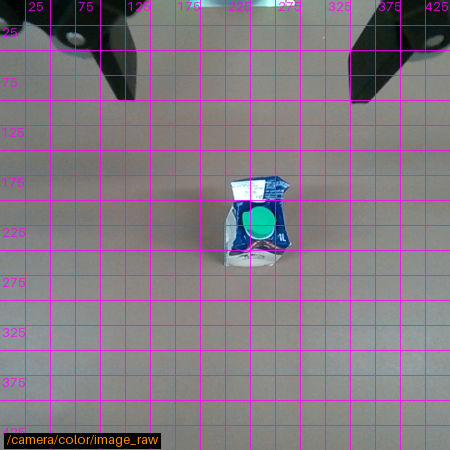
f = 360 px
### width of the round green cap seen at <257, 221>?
3 centimeters

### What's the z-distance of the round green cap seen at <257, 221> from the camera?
37 centimeters

